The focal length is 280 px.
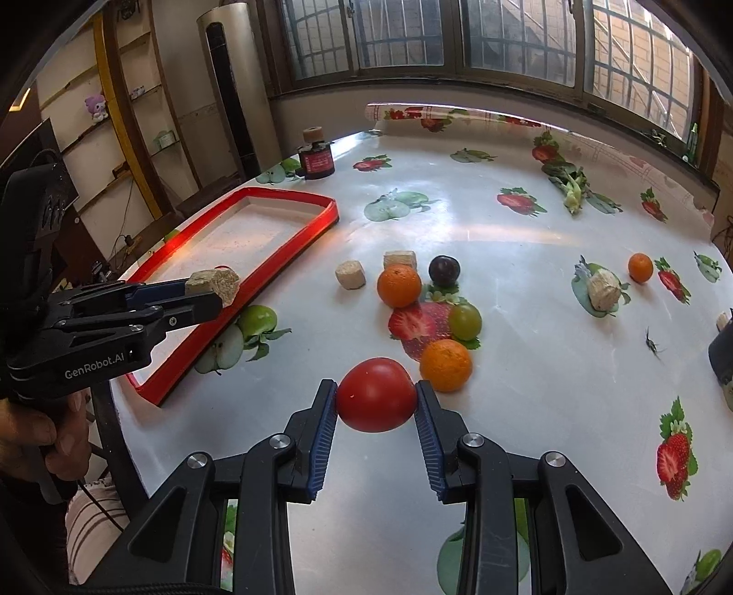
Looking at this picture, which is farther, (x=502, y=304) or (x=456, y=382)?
(x=502, y=304)

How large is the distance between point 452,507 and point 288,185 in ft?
1.638

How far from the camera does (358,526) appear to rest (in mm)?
134

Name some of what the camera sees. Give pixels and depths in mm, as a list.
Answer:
- red tomato (376,395): 102 mm
- dark plum (443,270): 235 mm
- green grape (464,321): 199 mm
- fruit-print tablecloth (527,293): 232 mm
- red-labelled jar (317,161): 421 mm

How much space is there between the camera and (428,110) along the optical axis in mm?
466

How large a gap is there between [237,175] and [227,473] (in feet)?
7.388

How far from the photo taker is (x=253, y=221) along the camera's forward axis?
0.364 metres

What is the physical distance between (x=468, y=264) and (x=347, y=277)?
118 mm

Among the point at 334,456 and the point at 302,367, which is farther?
the point at 302,367

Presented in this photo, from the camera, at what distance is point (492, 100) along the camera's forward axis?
923 mm

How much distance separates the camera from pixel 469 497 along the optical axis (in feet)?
0.198

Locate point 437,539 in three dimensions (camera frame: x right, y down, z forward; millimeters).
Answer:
(37, 131, 123)

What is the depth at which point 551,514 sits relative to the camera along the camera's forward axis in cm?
4.3

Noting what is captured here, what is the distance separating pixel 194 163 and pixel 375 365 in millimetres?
2262

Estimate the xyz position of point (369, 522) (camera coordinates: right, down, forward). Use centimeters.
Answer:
(-0.3, 12.3, 13.5)

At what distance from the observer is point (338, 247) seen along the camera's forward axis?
301 mm

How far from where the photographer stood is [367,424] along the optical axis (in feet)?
0.340

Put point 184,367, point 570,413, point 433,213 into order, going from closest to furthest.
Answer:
point 570,413, point 184,367, point 433,213
